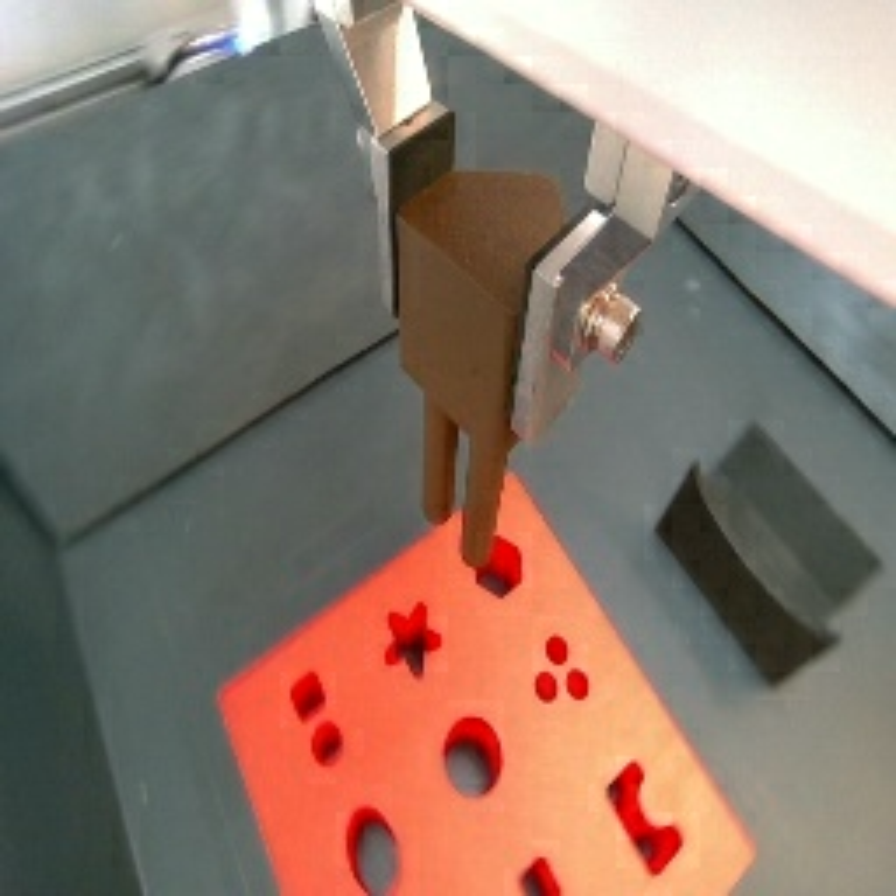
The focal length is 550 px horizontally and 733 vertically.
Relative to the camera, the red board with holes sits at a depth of 32.9 centimetres.
